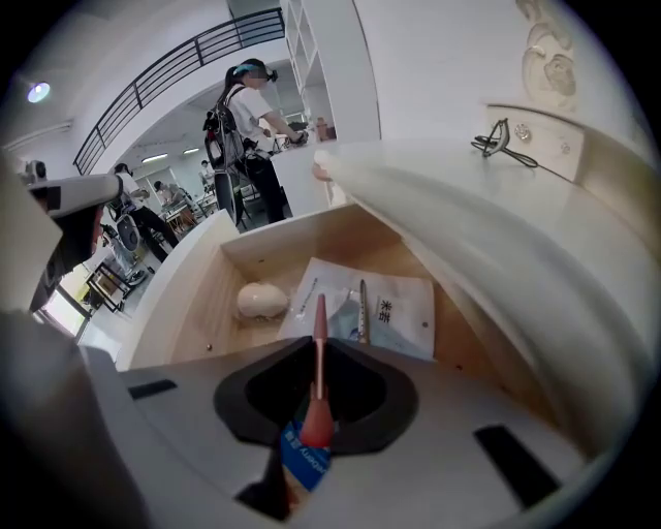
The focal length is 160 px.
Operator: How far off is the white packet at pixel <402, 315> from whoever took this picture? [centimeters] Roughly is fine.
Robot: About 14 centimetres
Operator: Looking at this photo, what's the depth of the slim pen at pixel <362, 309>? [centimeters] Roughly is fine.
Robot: About 15 centimetres
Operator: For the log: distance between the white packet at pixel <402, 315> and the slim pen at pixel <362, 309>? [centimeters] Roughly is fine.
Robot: About 4 centimetres
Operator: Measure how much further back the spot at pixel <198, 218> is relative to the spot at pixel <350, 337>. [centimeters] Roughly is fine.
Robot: About 252 centimetres
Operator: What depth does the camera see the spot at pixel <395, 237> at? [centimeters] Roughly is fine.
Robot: About 22 centimetres
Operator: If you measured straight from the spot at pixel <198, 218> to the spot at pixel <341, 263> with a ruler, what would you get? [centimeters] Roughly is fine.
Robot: About 369 centimetres
